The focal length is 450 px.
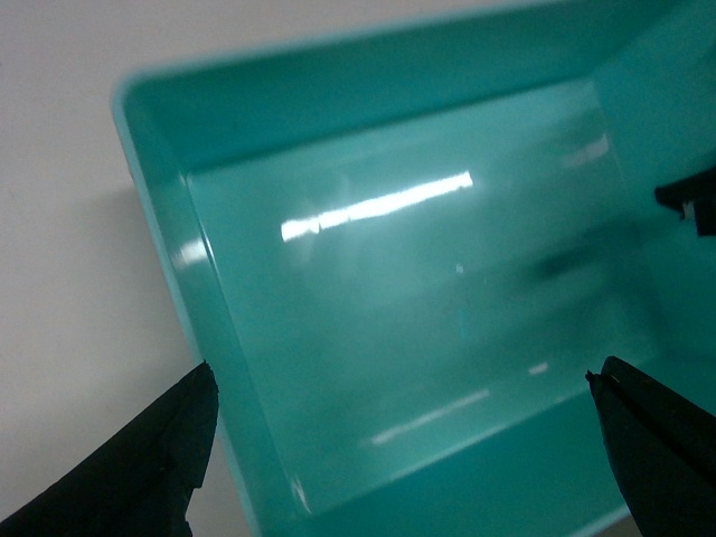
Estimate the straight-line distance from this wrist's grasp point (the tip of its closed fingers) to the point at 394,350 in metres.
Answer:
0.178

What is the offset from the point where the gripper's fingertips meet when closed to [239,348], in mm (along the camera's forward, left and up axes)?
(150, 80, -16)

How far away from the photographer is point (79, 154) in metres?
0.242

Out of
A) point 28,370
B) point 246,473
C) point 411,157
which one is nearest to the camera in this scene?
point 246,473

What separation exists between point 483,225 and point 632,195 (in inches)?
4.63

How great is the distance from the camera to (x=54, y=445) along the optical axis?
233 mm

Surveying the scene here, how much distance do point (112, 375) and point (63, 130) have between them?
13.4 cm

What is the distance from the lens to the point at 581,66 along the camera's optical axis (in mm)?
304

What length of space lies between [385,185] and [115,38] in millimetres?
172

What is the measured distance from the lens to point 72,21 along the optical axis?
24.4 centimetres

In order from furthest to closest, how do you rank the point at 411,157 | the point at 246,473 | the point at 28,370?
1. the point at 411,157
2. the point at 28,370
3. the point at 246,473

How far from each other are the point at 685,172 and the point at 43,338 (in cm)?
38.3

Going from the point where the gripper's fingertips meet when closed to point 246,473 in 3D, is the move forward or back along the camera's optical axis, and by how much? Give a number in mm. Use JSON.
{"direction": "forward", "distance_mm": 74}

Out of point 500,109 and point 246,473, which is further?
point 500,109

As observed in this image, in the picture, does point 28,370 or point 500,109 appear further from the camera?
point 500,109

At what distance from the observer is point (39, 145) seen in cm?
23.7

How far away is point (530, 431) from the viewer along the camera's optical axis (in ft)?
0.921

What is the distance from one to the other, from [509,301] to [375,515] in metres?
0.155

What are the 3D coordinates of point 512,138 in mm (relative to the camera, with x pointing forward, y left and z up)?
(310, -99, 97)

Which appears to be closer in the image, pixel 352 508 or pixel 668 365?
pixel 352 508

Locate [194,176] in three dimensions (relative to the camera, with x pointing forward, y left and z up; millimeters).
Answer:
(249, 96, 57)

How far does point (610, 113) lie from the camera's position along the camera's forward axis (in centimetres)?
32.0

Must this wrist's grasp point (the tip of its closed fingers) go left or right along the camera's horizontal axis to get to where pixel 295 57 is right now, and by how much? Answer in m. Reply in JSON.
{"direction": "left", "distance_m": 0.036}

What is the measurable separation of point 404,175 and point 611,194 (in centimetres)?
15.7

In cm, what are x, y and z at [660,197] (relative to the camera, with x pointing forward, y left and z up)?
(29.5, -19.2, 5.4)

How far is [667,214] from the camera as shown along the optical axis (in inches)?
11.80

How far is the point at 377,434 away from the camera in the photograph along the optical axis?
26.8 centimetres
